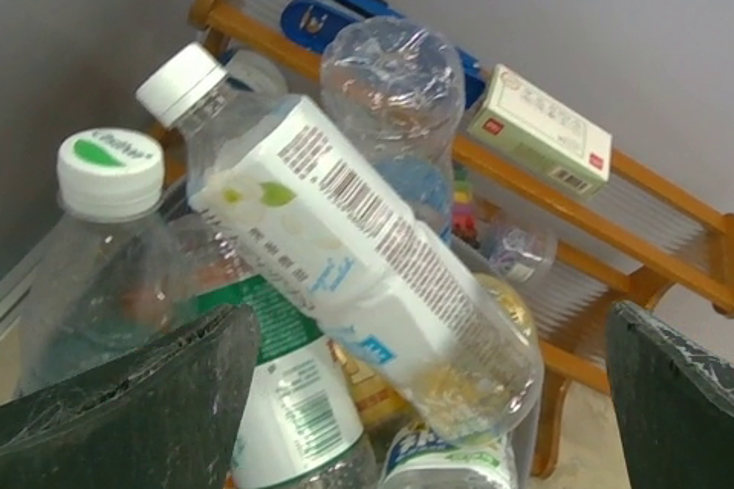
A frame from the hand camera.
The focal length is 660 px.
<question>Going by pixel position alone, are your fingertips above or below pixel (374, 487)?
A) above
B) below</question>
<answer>A</answer>
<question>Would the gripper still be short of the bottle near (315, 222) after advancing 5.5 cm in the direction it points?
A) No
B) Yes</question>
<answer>B</answer>
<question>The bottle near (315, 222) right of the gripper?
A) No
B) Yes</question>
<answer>A</answer>
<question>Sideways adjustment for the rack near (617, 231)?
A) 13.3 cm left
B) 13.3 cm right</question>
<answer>B</answer>
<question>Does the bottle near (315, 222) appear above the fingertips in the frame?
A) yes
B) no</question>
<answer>A</answer>
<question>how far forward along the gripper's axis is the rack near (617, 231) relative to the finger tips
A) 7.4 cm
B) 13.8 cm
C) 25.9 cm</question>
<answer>C</answer>
